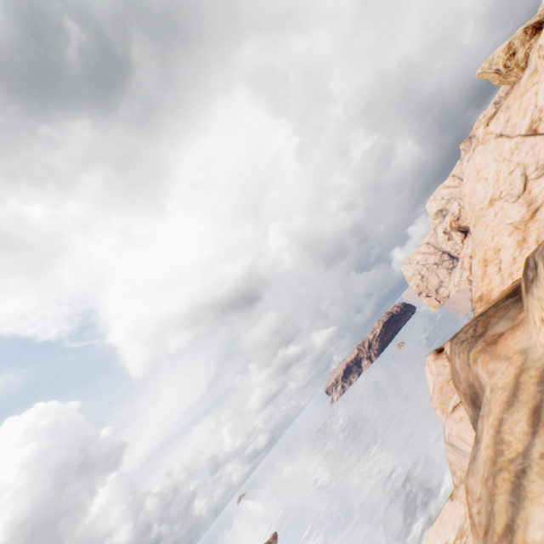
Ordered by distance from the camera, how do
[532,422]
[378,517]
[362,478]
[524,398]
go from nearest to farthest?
[532,422] < [524,398] < [378,517] < [362,478]

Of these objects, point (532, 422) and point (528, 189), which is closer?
point (532, 422)

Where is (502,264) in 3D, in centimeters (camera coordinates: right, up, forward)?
(1191, 37, 1404)

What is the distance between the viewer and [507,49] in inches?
2576

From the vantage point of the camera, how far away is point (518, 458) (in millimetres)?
5273

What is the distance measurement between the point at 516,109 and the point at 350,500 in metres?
87.4

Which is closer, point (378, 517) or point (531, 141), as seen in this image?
point (531, 141)

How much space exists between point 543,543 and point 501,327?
5160 mm

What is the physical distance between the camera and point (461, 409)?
1348cm

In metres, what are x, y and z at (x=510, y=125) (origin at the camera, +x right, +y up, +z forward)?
(13.10, 8.06, 14.95)

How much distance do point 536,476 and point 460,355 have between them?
16.3ft

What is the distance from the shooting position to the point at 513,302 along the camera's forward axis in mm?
8125

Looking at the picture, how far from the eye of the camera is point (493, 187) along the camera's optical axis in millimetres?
15406

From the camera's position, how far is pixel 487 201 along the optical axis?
15750mm

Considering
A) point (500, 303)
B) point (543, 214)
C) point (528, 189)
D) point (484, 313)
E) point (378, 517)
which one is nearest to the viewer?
point (500, 303)

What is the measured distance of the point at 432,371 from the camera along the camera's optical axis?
2694 cm

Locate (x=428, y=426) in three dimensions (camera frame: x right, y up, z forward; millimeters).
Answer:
(36359, -35768, 63062)

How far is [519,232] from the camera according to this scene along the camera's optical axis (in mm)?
13555

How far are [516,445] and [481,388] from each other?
2.72 m

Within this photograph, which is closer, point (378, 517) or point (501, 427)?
point (501, 427)

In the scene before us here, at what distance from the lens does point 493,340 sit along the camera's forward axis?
7.89m

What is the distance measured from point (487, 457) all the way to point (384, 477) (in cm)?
7526

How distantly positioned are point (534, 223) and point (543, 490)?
512 inches
